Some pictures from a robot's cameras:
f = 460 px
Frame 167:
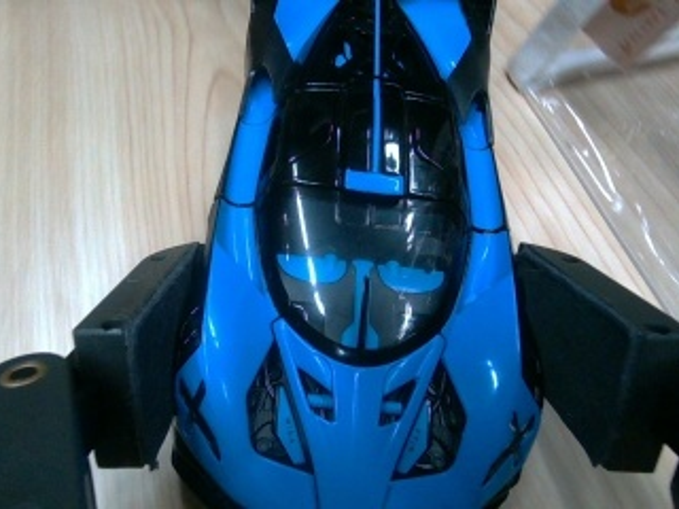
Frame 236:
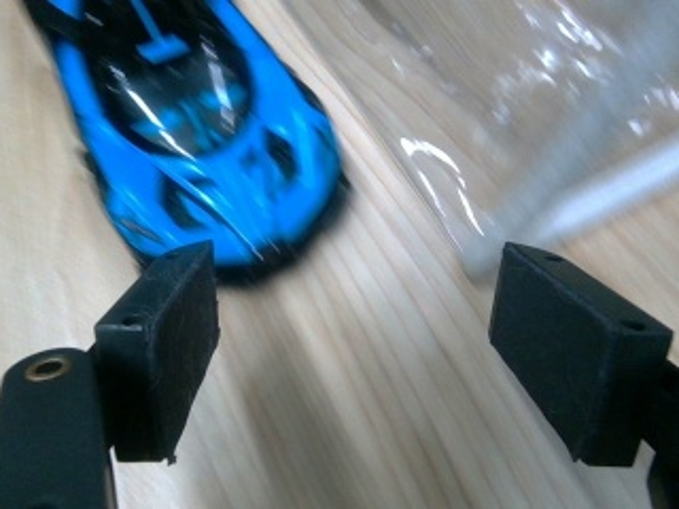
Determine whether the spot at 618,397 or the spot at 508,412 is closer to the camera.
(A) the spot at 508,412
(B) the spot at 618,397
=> B
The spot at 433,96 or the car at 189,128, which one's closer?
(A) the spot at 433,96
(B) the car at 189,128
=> B
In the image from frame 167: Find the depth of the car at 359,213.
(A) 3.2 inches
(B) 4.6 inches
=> A
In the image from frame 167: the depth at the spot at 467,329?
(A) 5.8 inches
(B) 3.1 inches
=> B
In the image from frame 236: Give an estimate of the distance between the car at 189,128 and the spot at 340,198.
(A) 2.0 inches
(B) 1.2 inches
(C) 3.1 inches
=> A
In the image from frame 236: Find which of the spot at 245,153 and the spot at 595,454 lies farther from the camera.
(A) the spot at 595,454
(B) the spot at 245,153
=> B
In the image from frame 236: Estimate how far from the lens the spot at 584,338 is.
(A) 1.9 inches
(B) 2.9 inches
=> B
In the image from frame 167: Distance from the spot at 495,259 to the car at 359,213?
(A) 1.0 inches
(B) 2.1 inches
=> A
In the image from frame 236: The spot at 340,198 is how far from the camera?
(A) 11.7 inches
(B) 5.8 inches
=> B
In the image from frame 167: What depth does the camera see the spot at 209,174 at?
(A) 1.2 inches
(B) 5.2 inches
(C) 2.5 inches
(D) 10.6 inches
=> B
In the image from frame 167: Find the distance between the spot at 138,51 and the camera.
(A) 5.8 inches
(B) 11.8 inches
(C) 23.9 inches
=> A
